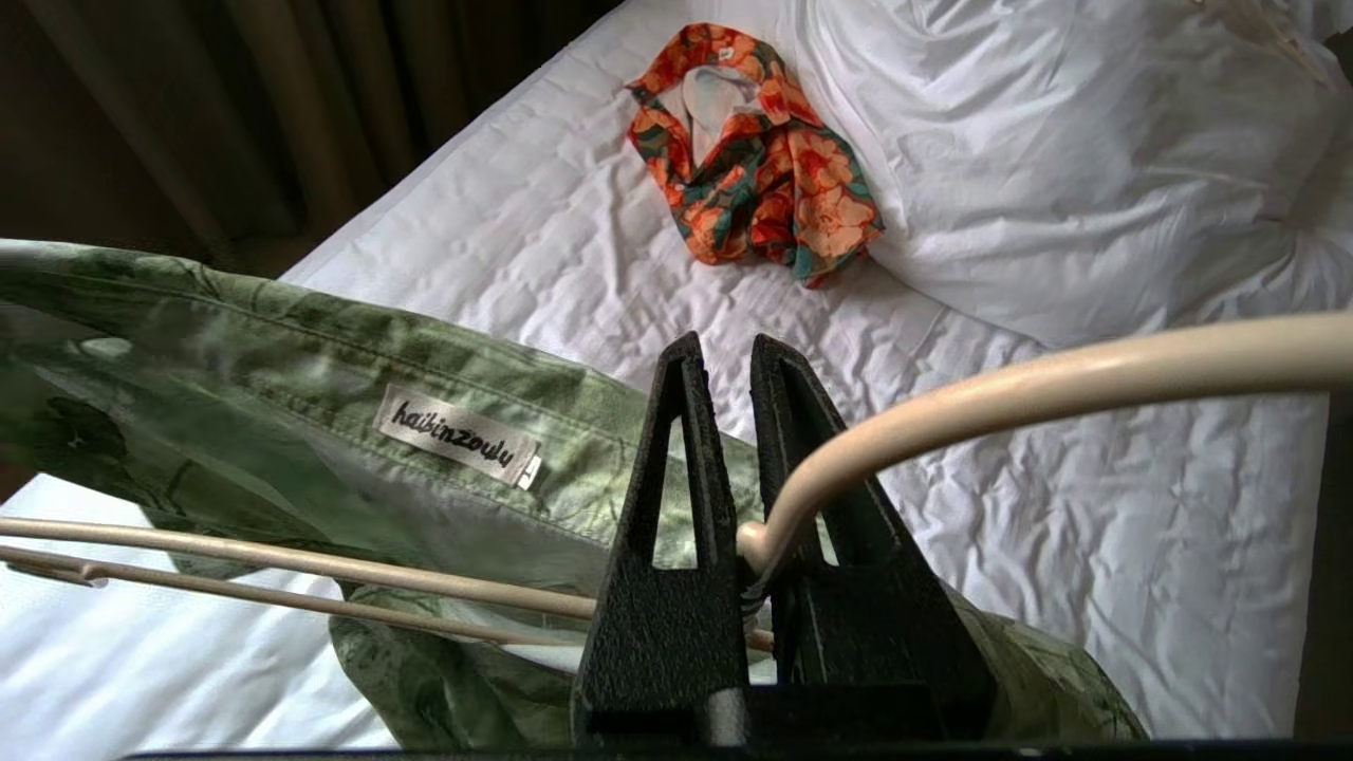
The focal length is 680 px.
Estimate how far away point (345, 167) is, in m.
1.400
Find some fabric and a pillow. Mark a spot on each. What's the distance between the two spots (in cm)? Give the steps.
Fabric: pixel (754, 167), depth: about 82.1 cm
Pillow: pixel (1092, 144), depth: about 71.2 cm
Gap in the image plane: about 34.8 cm
Depth gap = 82.1 - 71.2 = 10.9 cm
Total distance = sqrt(gap in the image plane^2 + depth gap^2) = sqrt(34.8^2 + 10.9^2) = 36.5 cm
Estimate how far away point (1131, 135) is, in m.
0.702
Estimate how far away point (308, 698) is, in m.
0.575
